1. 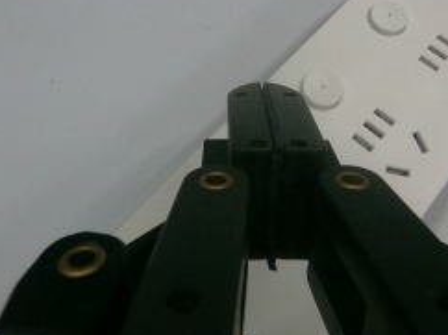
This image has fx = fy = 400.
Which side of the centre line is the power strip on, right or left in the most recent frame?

Right.

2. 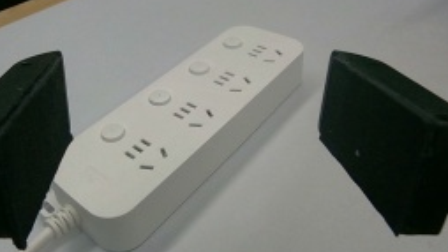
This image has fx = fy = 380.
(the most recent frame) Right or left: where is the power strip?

Left.

